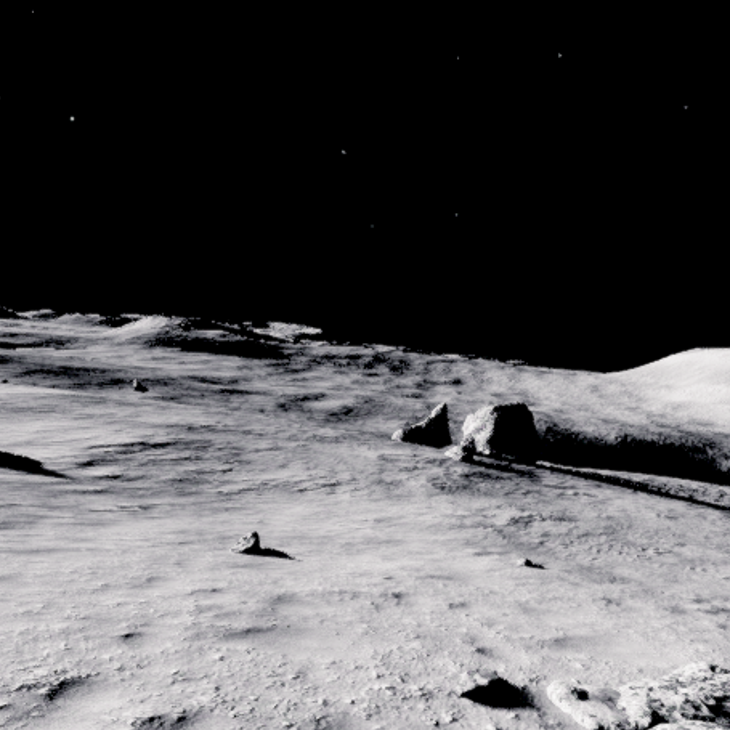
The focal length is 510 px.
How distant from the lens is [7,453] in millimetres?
24619

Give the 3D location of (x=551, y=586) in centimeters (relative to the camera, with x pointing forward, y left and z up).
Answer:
(1069, -384, -467)

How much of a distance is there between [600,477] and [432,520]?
38.7 m

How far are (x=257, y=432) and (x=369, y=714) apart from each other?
131ft

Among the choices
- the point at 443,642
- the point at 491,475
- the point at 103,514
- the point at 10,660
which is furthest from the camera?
the point at 491,475

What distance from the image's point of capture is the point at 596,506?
1080 inches

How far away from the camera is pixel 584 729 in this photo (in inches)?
169

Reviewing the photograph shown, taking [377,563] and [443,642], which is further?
[377,563]

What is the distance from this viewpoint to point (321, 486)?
81.8 feet

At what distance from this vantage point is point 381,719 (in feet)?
13.3

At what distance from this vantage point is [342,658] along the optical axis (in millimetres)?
5443

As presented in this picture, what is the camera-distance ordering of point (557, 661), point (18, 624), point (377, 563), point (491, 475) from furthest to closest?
point (491, 475), point (377, 563), point (557, 661), point (18, 624)

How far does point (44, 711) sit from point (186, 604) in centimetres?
340

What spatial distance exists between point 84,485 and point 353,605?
15667 mm

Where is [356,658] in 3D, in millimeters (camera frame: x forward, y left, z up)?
(5497, 98, -3257)

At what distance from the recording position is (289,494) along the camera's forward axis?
22370 millimetres

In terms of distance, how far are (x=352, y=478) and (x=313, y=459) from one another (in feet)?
17.3

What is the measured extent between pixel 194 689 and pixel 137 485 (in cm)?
1850

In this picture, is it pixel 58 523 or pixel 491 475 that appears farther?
pixel 491 475

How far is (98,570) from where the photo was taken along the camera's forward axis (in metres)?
8.13

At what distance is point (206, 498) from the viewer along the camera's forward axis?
63.7 feet

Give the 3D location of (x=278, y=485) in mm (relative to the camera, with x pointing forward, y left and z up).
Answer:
(24204, 4206, -5927)

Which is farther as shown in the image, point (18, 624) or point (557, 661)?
point (557, 661)
